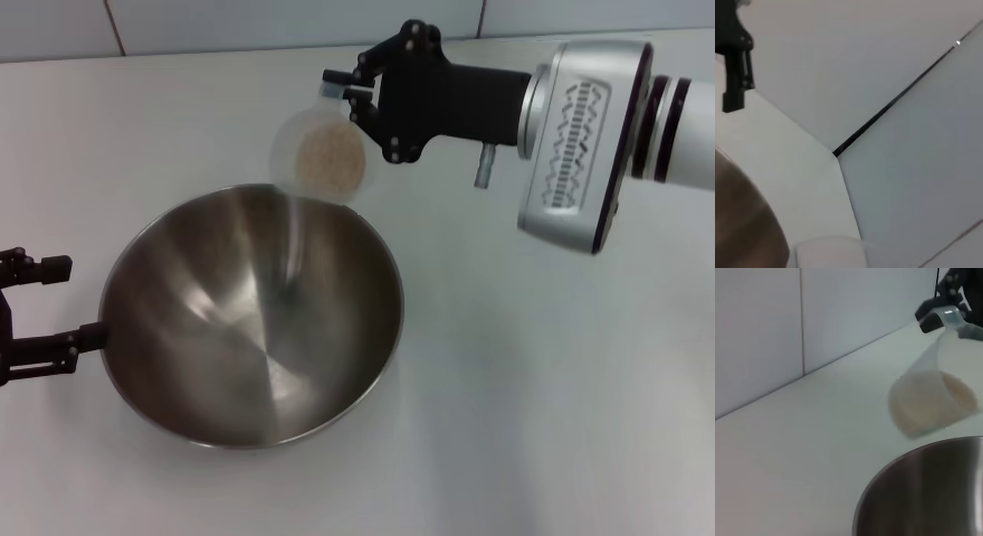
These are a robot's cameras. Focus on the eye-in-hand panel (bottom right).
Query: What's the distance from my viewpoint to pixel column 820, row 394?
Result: 0.630m.
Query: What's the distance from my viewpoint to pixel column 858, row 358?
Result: 0.742m.
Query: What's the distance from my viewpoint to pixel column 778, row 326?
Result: 0.602m.
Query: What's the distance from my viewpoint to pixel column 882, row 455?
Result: 0.503m.
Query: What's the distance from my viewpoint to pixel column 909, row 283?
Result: 0.843m.
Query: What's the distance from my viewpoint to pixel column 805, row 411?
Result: 0.589m.
